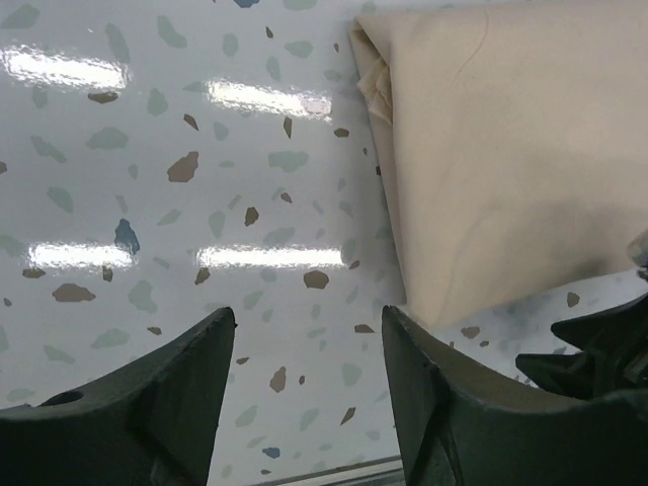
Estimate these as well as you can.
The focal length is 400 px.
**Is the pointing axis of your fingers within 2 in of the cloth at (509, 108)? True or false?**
false

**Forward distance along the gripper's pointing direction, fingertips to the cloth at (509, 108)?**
About 13.4 cm, forward only.

